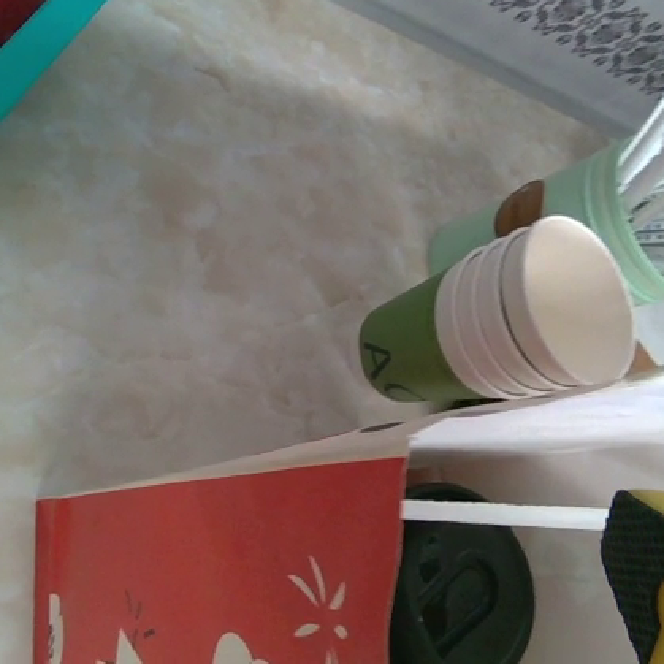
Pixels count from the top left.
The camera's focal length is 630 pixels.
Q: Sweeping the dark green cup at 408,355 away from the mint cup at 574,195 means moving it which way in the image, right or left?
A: left
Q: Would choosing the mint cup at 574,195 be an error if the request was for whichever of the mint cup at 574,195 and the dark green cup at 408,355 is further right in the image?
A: no
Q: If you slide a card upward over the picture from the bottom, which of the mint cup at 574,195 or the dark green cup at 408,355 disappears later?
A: the mint cup
